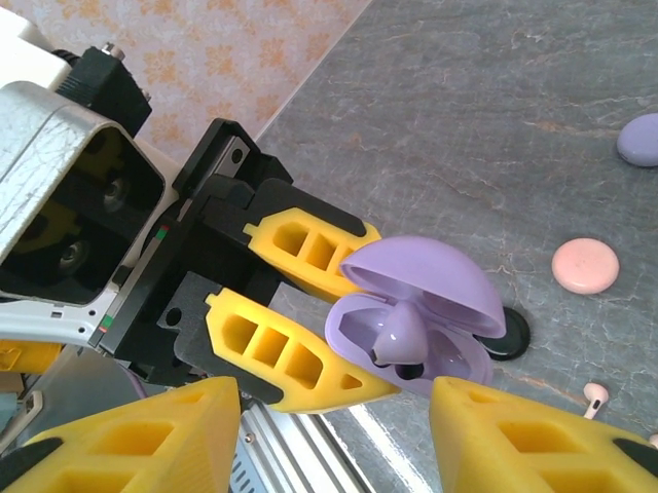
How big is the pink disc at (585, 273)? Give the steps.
True span ≈ 4.8 cm
Edge pixels: (585, 238), (585, 294)
Span in pixels = 294 - 238 = 56 px
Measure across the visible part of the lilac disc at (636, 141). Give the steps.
True span ≈ 4.5 cm
Edge pixels: (636, 117), (636, 165)
Span in pixels = 165 - 117 = 48 px
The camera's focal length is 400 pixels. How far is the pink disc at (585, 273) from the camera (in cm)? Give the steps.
Distance = focal length × true span / span in pixels = 400 × 4.8 / 56 = 34.3 cm
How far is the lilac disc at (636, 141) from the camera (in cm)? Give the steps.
Distance = focal length × true span / span in pixels = 400 × 4.5 / 48 = 37.5 cm
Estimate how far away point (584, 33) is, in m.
0.44
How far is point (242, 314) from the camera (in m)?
0.13
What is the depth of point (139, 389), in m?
0.58
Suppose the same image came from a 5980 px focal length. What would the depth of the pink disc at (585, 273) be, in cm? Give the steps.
Distance = focal length × true span / span in pixels = 5980 × 4.8 / 56 = 512.6 cm
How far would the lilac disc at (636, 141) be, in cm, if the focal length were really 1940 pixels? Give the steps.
Distance = focal length × true span / span in pixels = 1940 × 4.5 / 48 = 181.9 cm
